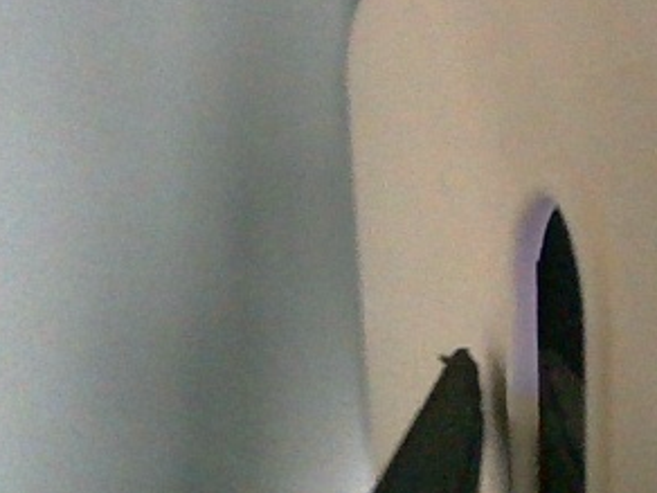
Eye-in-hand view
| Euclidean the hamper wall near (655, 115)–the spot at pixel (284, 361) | 0.26 m |
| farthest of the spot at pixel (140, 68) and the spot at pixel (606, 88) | the spot at pixel (140, 68) |
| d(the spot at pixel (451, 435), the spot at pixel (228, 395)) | 0.25 m |
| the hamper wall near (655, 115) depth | 0.06 m |
